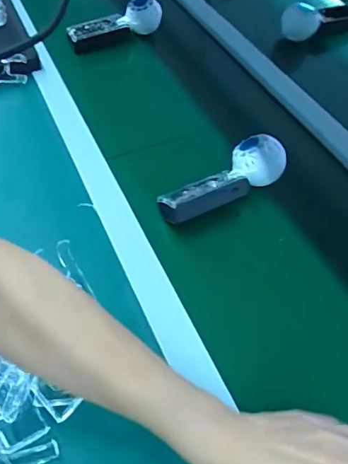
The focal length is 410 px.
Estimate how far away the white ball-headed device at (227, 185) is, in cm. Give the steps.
Edges: (159, 210), (284, 147)
Real size ≈ 16.7 cm
Apparent size = √((284 − 159)² + (210 − 147)²) = 140 px
Depth = focal length × real size ÷ apparent size = 410 × 16.7 ÷ 140 = 48.9 cm
